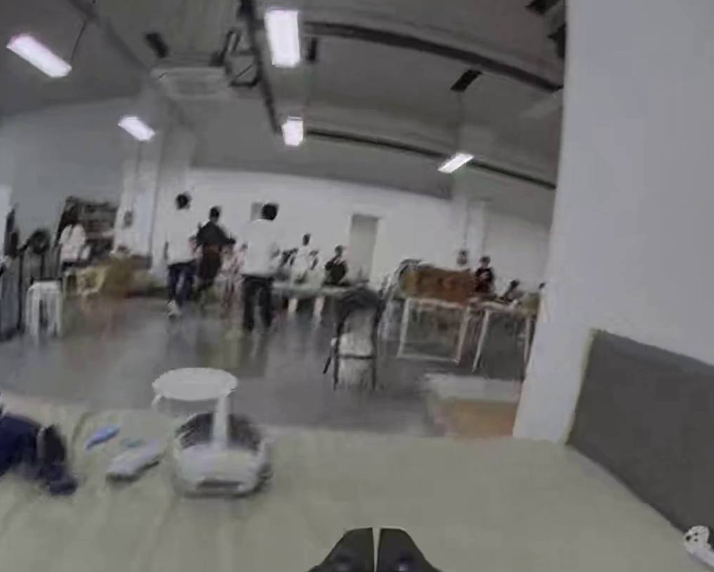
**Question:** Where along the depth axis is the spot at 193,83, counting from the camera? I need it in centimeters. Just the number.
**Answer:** 500.1

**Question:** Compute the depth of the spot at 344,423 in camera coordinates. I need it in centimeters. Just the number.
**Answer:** 242.4

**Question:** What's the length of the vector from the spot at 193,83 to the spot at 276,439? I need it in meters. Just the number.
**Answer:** 5.615

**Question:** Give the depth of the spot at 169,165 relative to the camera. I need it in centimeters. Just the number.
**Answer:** 708.6

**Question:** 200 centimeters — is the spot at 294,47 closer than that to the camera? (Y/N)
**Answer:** N

